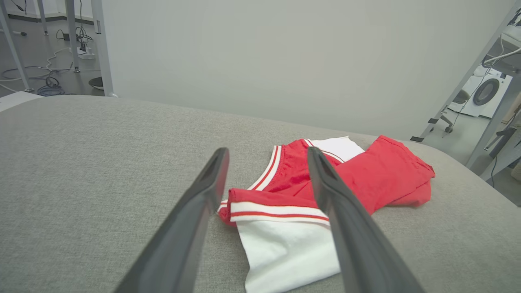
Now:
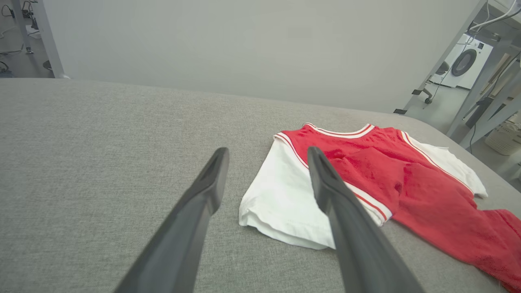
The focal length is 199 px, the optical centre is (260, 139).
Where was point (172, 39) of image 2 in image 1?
[208, 67]
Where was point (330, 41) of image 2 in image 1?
[347, 72]
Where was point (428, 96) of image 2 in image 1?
[448, 124]
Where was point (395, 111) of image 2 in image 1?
[411, 139]
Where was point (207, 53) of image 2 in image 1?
[236, 80]
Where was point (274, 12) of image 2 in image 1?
[297, 47]
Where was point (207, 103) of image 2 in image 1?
[239, 124]
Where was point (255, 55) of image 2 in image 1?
[279, 82]
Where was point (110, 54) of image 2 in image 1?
[155, 77]
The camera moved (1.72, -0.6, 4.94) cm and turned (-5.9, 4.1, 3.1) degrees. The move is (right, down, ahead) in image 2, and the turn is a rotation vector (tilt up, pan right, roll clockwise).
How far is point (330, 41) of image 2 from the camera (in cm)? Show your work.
In image 1: (347, 72)
Lens distortion: small
Corrected for the turn = (347, 72) rotated by (5.9, -4.1, -3.1) degrees = (329, 46)
Shift in y = 46 - 41 = 5 px, too small to triangulate
Depth ≈ 59.0 cm
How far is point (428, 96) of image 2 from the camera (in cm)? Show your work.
In image 1: (448, 124)
Lens distortion: too large to triangulate
Depth ≈ 211.9 cm
